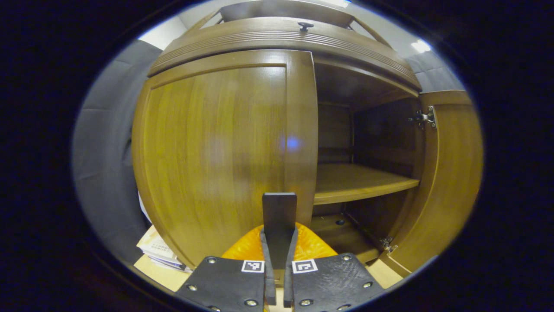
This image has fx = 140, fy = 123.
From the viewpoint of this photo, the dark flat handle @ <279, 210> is 11.9 cm away.
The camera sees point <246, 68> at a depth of 13.2 cm.
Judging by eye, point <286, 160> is 14.9 cm from the camera.
